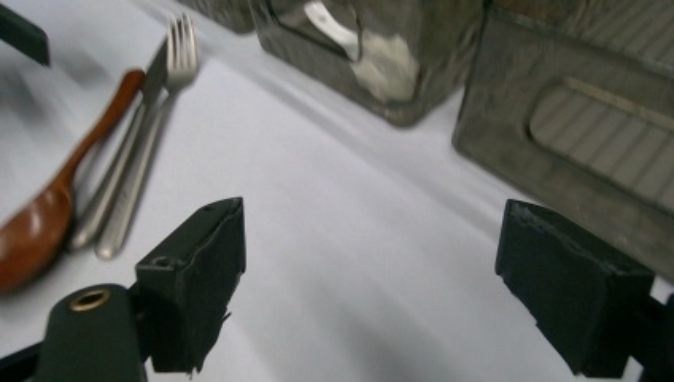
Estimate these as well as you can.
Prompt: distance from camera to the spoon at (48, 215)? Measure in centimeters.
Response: ~17.3 cm

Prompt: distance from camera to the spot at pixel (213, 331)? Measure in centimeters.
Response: ~7.4 cm

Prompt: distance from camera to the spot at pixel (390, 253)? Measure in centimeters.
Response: ~15.7 cm

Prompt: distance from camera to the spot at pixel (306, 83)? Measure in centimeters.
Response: ~23.6 cm

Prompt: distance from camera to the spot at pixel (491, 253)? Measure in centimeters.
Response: ~15.2 cm

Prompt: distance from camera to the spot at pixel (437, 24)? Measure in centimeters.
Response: ~15.9 cm

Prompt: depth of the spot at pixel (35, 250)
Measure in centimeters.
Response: ~16.0 cm

